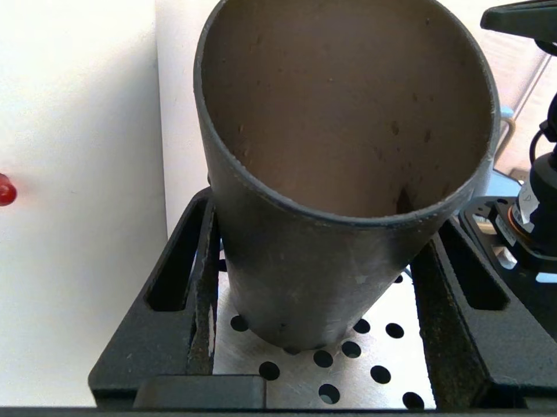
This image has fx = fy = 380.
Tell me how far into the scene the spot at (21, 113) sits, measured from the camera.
85 mm

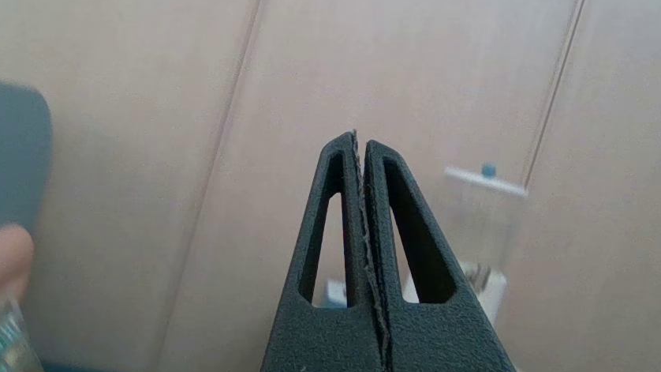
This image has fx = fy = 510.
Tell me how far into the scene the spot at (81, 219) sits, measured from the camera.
1399 mm

